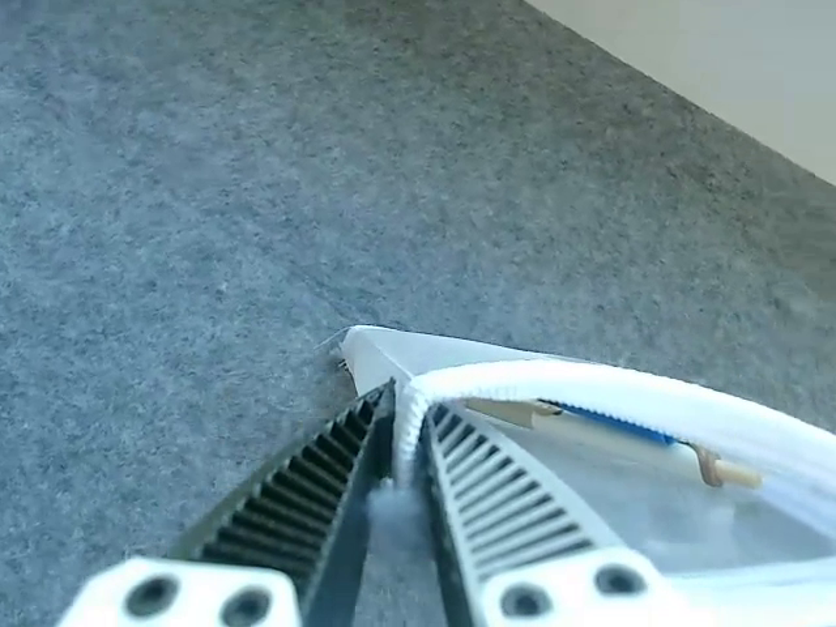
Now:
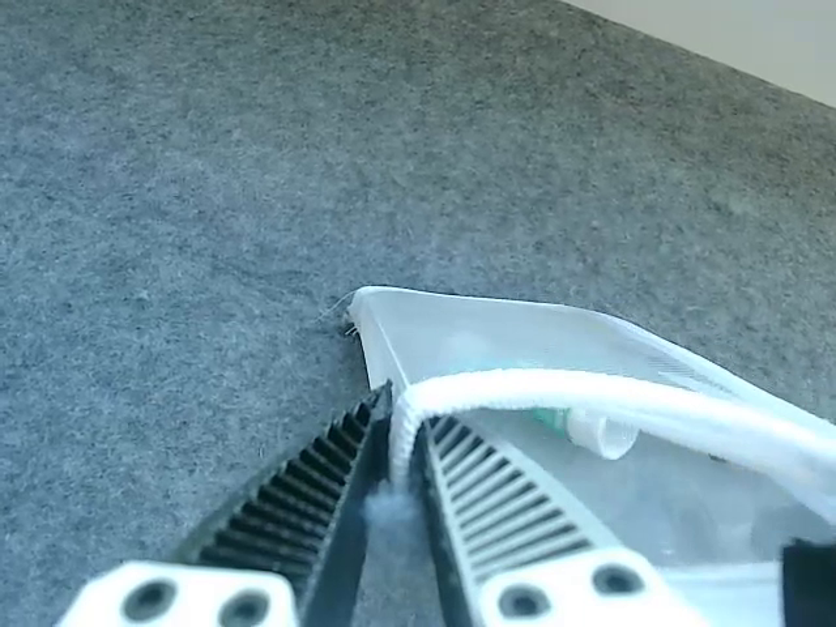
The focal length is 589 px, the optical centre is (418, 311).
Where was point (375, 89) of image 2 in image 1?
[469, 133]
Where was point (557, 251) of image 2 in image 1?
[614, 316]
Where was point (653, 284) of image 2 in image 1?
[705, 365]
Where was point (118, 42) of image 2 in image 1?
[243, 47]
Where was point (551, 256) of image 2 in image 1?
[608, 320]
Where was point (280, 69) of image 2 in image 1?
[383, 99]
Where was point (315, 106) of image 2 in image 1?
[409, 138]
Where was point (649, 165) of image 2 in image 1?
[716, 251]
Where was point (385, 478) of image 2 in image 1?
moved
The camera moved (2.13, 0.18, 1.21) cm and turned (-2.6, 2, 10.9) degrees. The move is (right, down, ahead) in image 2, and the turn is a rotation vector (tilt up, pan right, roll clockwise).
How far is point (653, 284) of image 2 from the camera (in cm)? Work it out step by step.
Match in image 1: (705, 365)
Lens distortion: small
Without the rotation = (705, 365) rotated by (2.6, -2, -10.9) degrees = (682, 285)
Parallax in x = 682 - 653 = 29 px
Pixels from centre = 682 - 418 = 264 px
Depth = (focal length * move right - pixels from centre * move ahead) / parallax = (589 * 2.13 - 264 * 1.21) / 29 = (1254.57 - 319.44) / 29 = 935.13 / 29 = 32.2 cm
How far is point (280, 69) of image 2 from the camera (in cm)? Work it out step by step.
Match in image 1: (383, 99)
Lens distortion: small
Without the rotation = (383, 99) rotated by (2.6, -2, -10.9) degrees = (319, 80)
Parallax in x = 319 - 280 = 39 px
Pixels from centre = 319 - 418 = -99 px
Depth = (focal length * move right - pixels from centre * move ahead) / parallax = (589 * 2.13 - (-99) * 1.21) / 39 = (1254.57 - (-119.79)) / 39 = 1374.36 / 39 = 35.2 cm
